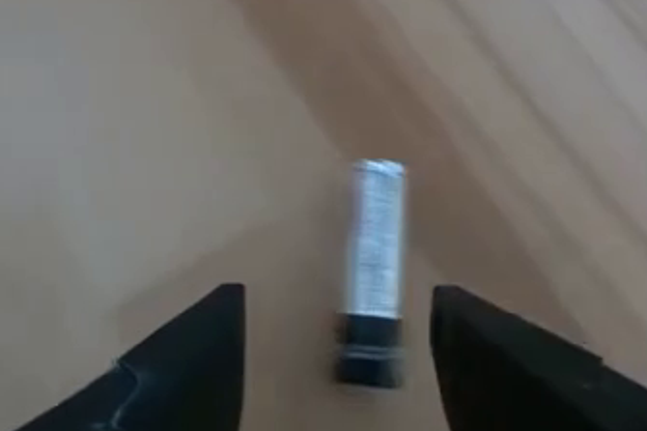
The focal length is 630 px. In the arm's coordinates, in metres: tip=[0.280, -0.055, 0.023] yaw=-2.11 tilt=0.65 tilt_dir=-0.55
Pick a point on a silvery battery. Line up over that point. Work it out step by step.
Silvery battery: at (369, 298)
Spot straight below the gripper: (325, 327)
Offset right in the image ~ 0.009 m
Offset up in the image ~ 0.005 m
Image right, in the arm's axes = (cos(yaw), sin(yaw)) = (cos(-2.11), sin(-2.11)) = (-0.513, -0.858)
Image up, in the arm's axes = (-sin(yaw), cos(yaw)) = (0.858, -0.513)
Move = offset right * image right + offset up * image up = 0.009 * (-0.513, -0.858) + 0.005 * (0.858, -0.513) = (0.000, -0.010) m
Target = tip + move = (0.280, -0.055) + (0.000, -0.010) = (0.280, -0.065) m
Distance to move = sqrt(0.000**2 + (-0.010)**2) = 0.010 m
Already lined up (within 0.02 m)? 0.010 < 0.02, so yes
